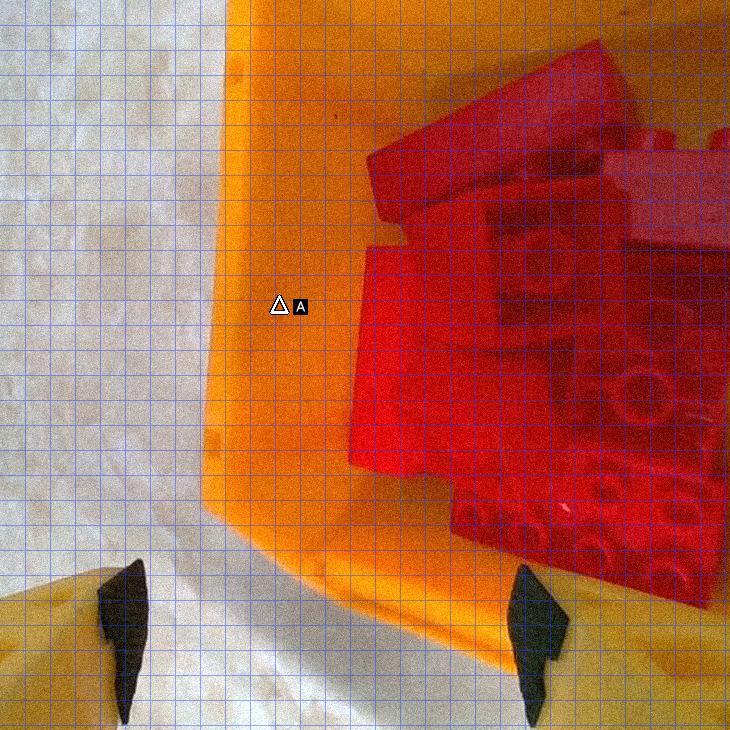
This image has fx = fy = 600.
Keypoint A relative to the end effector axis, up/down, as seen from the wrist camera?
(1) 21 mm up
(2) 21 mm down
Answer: (1) 21 mm up
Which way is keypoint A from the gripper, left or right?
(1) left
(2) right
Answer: (1) left
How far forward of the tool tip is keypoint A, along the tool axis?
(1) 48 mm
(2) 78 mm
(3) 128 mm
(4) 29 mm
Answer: (2) 78 mm
